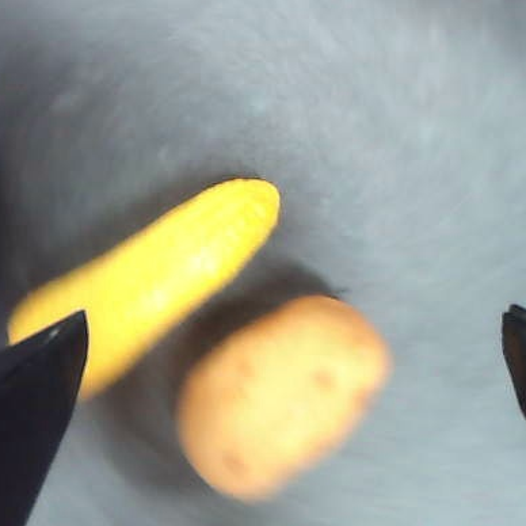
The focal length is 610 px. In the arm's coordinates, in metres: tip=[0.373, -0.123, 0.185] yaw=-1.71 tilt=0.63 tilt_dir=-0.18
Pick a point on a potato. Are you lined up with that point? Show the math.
Potato: pixel (281, 393)
Spot straight below the gripper: (289, 349)
Error right in the picture ≈ -0.003 m
Error up in the picture ≈ -0.017 m
Picture right, in the arm's axes = (cos(yaw), sin(yaw)) = (cos(-1.71), sin(-1.71)) = (-0.139, -0.990)
Picture up, in the arm's axes = (-sin(yaw), cos(yaw)) = (0.990, -0.139)
Move = error right · picture right + error up · picture up = -0.003 · (-0.139, -0.990) + (-0.017) · (0.990, -0.139) = (-0.016, 0.005) m
Target = tip + move = (0.373, -0.123) + (-0.016, 0.005) = (0.357, -0.118) m
Distance to move = √((-0.016)² + 0.005²) = 0.017 m
Lined up (within 0.02 m)? 0.017 < 0.02, so yes
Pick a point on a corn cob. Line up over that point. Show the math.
Corn cob: pixel (159, 271)
Spot straight below the gripper: (289, 349)
Error right in the picture ≈ -0.056 m
Error up in the picture ≈ 0.034 m
Picture right, in the arm's axes = (cos(yaw), sin(yaw)) = (cos(-1.71), sin(-1.71)) = (-0.139, -0.990)
Picture up, in the arm's axes = (-sin(yaw), cos(yaw)) = (0.990, -0.139)
Move = error right · picture right + error up · picture up = -0.056 · (-0.139, -0.990) + 0.034 · (0.990, -0.139) = (0.041, 0.051) m
Target = tip + move = (0.373, -0.123) + (0.041, 0.051) = (0.414, -0.072) m
Distance to move = √(0.041² + 0.051²) = 0.065 m
Lined up before moving (within 0.02 m)? 0.065 ≥ 0.02, so no
